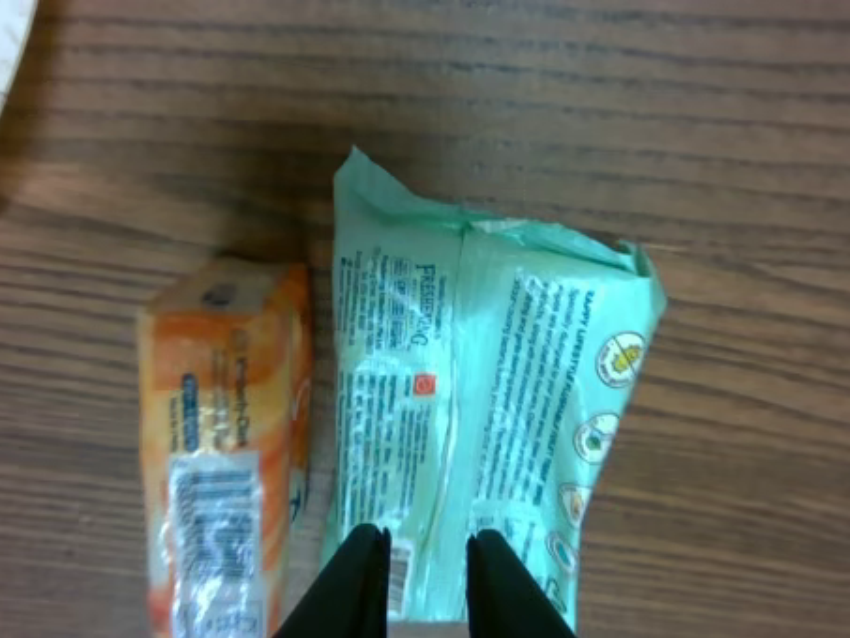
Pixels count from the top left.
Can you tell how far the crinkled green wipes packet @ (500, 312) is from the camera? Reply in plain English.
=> From where the picture was taken, the crinkled green wipes packet @ (500, 312) is about 13.0 cm away.
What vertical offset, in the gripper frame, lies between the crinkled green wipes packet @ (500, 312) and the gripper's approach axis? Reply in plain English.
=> In the end effector's frame, the crinkled green wipes packet @ (500, 312)'s up/down displacement from the approach line is 2.1 cm up.
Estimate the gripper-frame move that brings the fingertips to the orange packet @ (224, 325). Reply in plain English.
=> In the gripper frame, the offset from the fingertips to the orange packet @ (224, 325) is 3.6 cm left, 2.9 cm up and 2.4 cm forward.
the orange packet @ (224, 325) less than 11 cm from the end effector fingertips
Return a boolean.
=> True
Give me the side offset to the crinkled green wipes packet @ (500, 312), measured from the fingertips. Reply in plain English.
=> Relative to the jaws, the side-to-side position of the crinkled green wipes packet @ (500, 312) is 1.4 cm right.
